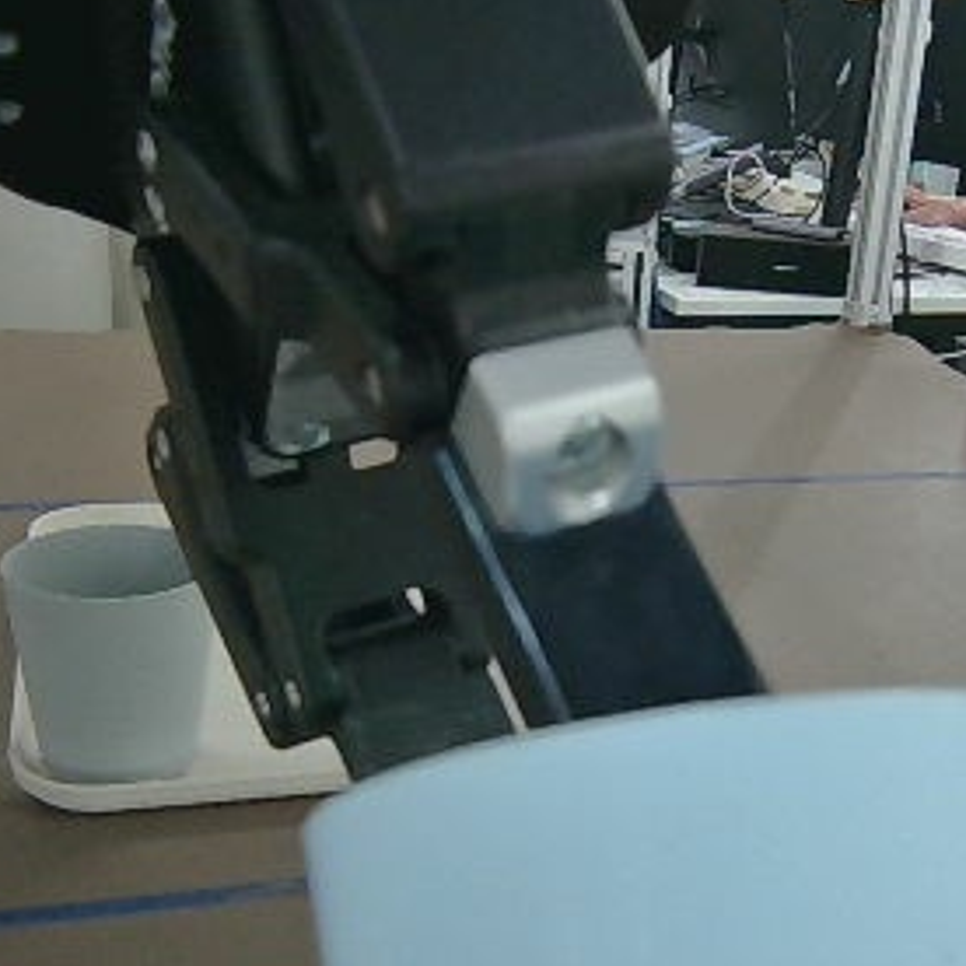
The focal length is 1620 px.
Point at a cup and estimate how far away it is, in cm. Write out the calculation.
Location: (99, 596)
Opposite edges: (89, 526), (143, 780)
Apparent size = √((143 - 89)² + (780 - 526)²) = 260 px
Actual size ≈ 10.0 cm
Distance = focal length · actual size / apparent size = 1620 · 10.0 / 260 = 62.3 cm
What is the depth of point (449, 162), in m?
0.160
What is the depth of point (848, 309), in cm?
143.6
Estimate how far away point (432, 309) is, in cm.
16.8
